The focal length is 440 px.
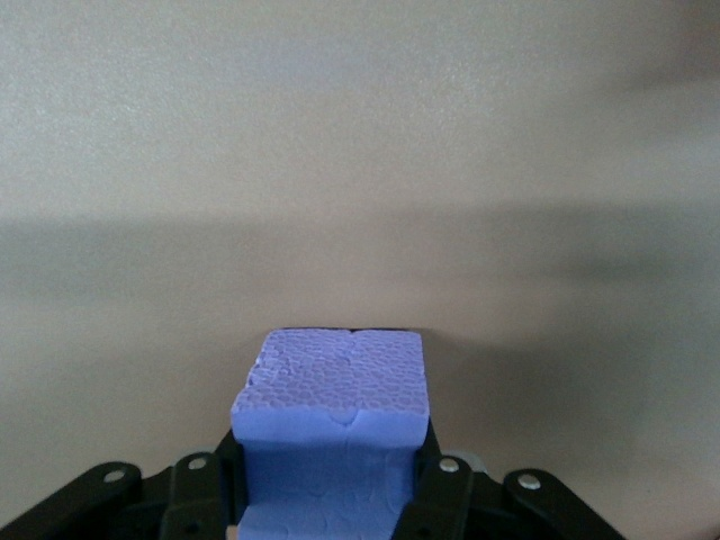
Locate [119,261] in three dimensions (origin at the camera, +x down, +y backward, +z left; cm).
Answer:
(-0.5, -16.1, 9.1)

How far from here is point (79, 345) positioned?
0.551ft

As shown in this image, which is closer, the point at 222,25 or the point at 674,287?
the point at 222,25

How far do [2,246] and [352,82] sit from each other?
0.14 metres

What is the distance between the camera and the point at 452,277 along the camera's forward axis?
17.0cm

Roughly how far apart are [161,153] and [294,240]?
5.5 centimetres

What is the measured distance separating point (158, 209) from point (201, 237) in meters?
0.02

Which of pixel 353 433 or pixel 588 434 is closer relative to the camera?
pixel 353 433

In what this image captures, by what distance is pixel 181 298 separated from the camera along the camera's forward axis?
0.544 ft

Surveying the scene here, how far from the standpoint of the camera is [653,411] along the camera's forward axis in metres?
0.19

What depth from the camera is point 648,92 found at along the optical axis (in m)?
0.16

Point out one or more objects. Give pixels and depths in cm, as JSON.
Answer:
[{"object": "purple block", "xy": [332, 433], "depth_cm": 11.5}]

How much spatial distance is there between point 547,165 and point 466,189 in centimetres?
3.2

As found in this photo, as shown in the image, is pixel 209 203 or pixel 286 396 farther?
pixel 209 203

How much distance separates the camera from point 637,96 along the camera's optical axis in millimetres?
158

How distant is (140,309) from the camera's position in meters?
0.17

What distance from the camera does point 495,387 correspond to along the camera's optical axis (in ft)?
0.60

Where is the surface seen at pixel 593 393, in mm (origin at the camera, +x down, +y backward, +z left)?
(51, -187, -99)
